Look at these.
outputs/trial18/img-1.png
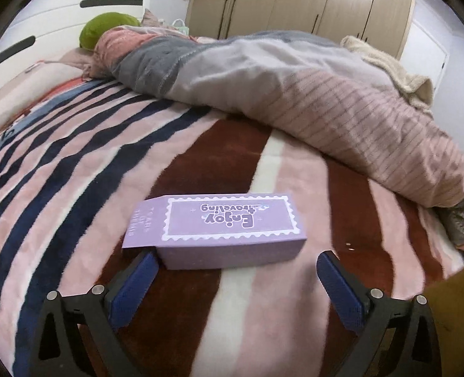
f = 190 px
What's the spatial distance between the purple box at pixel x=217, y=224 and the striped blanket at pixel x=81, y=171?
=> 15.8 cm
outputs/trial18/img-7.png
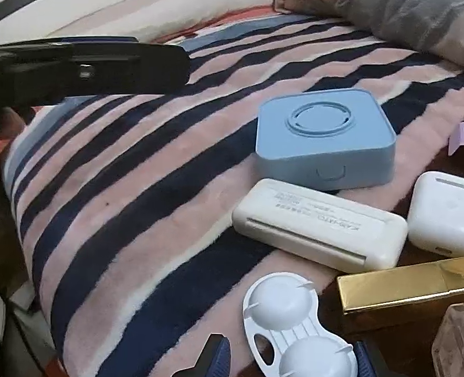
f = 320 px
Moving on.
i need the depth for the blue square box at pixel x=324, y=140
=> 17.1 cm
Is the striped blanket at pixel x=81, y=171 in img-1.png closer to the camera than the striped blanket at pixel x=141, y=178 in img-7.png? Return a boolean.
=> true
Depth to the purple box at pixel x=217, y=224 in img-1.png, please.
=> 10.4 cm
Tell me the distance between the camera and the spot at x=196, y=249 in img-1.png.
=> 9.7 cm
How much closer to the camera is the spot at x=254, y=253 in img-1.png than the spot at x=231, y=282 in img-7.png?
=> 4.2 cm
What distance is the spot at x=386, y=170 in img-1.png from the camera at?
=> 20.4 cm
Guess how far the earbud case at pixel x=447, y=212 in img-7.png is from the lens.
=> 12.9 cm
